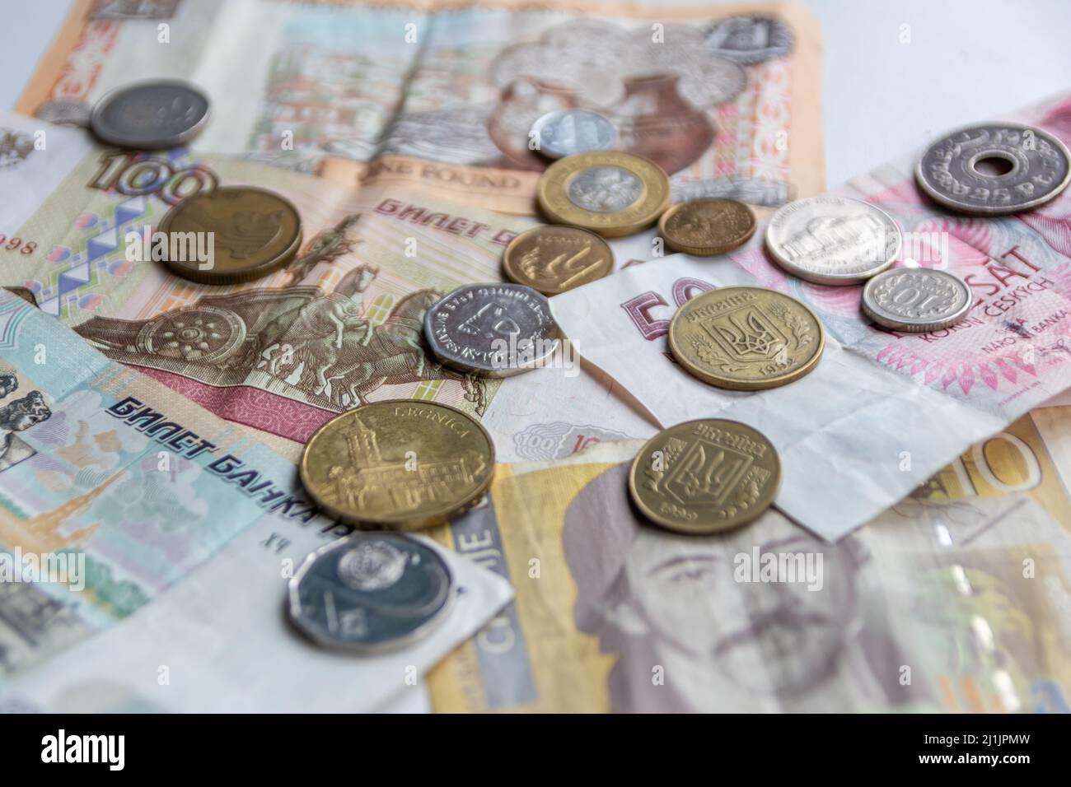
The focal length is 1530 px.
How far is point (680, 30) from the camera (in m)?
0.31
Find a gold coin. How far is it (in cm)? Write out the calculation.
Location: (397, 463)
Opposite edges: (301, 472), (493, 458)
Span in pixels = sqrt((493 - 301)^2 + (472 - 458)^2) = 193 px
True span ≈ 2.8 cm
Distance = focal length * true span / span in pixels = 1530 * 2.8 / 193 = 22.2 cm
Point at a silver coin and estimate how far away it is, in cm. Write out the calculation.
Location: (370, 591)
Opposite edges: (290, 602), (451, 583)
Span in pixels = sqrt((451 - 290)^2 + (602 - 583)^2) = 162 px
True span ≈ 2.1 cm
Distance = focal length * true span / span in pixels = 1530 * 2.1 / 162 = 19.8 cm
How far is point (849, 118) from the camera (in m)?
0.29
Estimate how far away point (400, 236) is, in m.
0.26
